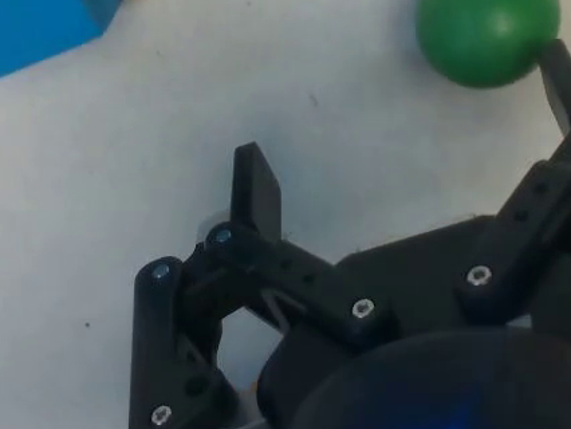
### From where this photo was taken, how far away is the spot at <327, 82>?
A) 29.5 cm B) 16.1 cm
A

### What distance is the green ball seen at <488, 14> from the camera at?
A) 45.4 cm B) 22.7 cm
B

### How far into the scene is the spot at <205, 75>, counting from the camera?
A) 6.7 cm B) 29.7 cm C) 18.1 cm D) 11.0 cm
B

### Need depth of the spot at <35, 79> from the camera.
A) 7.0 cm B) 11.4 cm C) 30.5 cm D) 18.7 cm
C

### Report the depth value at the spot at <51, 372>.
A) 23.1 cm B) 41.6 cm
B

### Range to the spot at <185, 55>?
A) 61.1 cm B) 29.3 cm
B

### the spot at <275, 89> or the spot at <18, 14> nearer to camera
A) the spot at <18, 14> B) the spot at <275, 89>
A

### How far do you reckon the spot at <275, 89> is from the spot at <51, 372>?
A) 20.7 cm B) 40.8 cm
A

